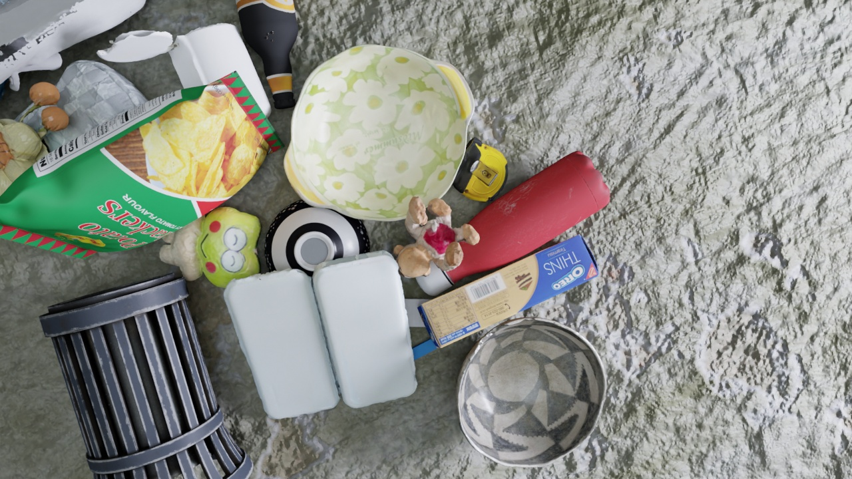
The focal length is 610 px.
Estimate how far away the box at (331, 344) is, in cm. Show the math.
Edges: (240, 347), (407, 314)
True size parallel to the image plane ≈ 19.1 cm
Size in the image = sqrt((407 - 240)^2 + (347 - 314)^2) = 170 px
Distance from the camera = focal length * true size / size in the image = 610 * 19.1 / 170 = 68.5 cm
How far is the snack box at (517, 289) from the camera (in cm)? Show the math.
Edges: (414, 348), (596, 267)
True size parallel to the image plane ≈ 23.3 cm
Size in the image = sqrt((596 - 414)^2 + (348 - 267)^2) = 199 px
Distance from the camera = focal length * true size / size in the image = 610 * 23.3 / 199 = 71.4 cm
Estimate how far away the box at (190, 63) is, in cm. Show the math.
Edges: (97, 51), (270, 110)
True size parallel to the image plane ≈ 18.6 cm
Size in the image = sqrt((270 - 97)^2 + (110 - 51)^2) = 183 px
Distance from the camera = focal length * true size / size in the image = 610 * 18.6 / 183 = 62.0 cm
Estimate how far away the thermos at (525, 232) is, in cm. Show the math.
Edges: (418, 284), (599, 172)
True size parallel to the image plane ≈ 24.6 cm
Size in the image = sqrt((599 - 418)^2 + (284 - 172)^2) = 213 px
Distance from the camera = focal length * true size / size in the image = 610 * 24.6 / 213 = 70.5 cm
